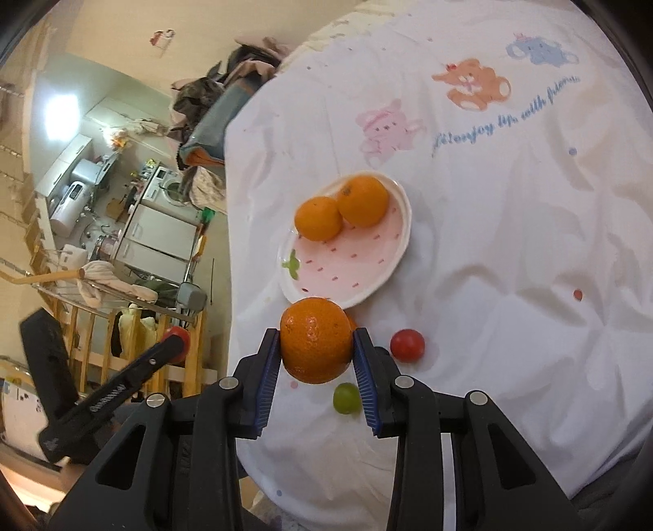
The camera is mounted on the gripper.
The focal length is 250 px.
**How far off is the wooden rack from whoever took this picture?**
It's about 1276 mm away.

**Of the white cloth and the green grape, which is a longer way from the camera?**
The green grape is further away.

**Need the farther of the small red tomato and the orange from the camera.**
The small red tomato, it's more distant.

